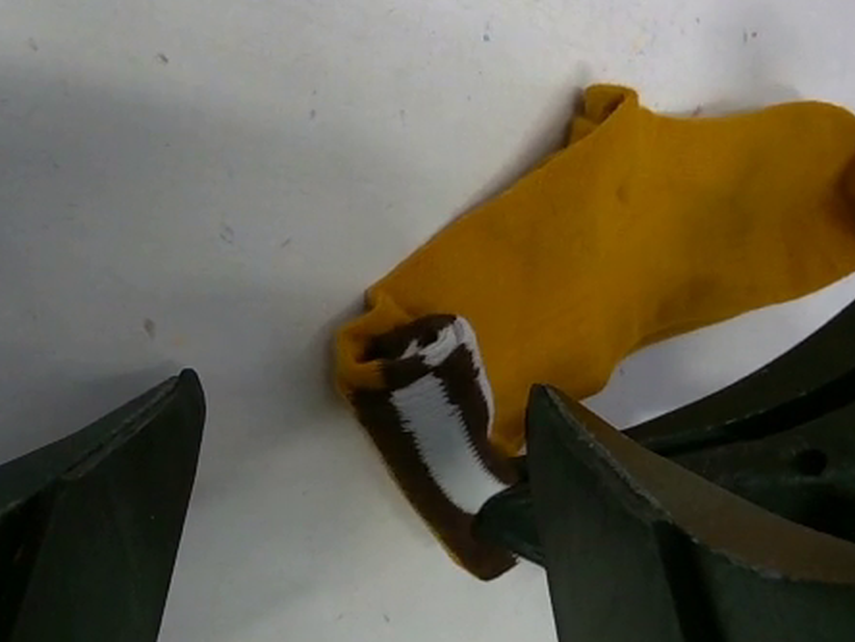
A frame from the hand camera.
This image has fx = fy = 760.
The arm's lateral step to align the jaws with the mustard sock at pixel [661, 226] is 9.3 centimetres to the right.
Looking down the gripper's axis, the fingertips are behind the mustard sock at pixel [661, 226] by 9.8 centimetres.
